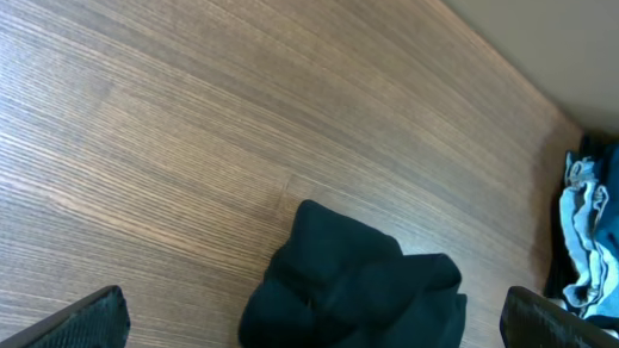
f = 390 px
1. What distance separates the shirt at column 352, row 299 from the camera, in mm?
356
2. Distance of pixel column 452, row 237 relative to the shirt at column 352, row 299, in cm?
17.4
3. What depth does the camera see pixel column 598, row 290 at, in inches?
20.0
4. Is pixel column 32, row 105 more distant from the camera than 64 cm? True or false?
False
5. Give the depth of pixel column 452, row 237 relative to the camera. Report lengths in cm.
46.2
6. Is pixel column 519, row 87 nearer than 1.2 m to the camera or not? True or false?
True
